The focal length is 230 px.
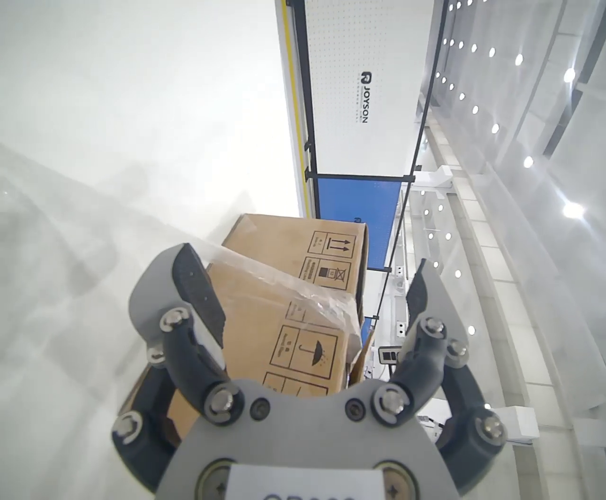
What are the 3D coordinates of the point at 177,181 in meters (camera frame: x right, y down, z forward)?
(-0.114, -0.061, 0.194)

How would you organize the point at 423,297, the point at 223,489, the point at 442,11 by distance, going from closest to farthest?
the point at 223,489
the point at 423,297
the point at 442,11

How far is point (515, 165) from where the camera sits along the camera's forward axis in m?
4.512

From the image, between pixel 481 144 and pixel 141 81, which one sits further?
pixel 481 144

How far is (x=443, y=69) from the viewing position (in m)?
5.936

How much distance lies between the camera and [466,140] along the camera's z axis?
5.710 metres

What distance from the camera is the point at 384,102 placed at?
74.26 inches

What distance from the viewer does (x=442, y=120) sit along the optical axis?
614.3 cm

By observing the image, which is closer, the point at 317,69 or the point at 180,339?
the point at 180,339

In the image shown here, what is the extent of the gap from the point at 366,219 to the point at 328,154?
88.9cm

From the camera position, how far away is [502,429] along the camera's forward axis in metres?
0.058

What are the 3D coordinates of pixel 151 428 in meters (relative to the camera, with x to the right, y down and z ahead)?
(-0.047, 0.053, 0.063)

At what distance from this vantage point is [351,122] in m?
2.061

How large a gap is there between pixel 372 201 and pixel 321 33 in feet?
5.145

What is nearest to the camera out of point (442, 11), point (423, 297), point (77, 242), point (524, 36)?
point (423, 297)

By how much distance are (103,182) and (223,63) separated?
0.593ft

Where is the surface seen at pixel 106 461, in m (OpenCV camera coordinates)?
(-0.152, 0.159, 0.152)

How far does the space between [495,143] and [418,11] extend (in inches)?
201.23

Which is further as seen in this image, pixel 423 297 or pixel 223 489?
pixel 423 297

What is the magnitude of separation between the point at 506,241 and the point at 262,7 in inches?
244.43

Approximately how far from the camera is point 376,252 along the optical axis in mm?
3021

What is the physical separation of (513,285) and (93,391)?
20.343 feet

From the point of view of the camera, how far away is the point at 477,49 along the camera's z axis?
17.040ft
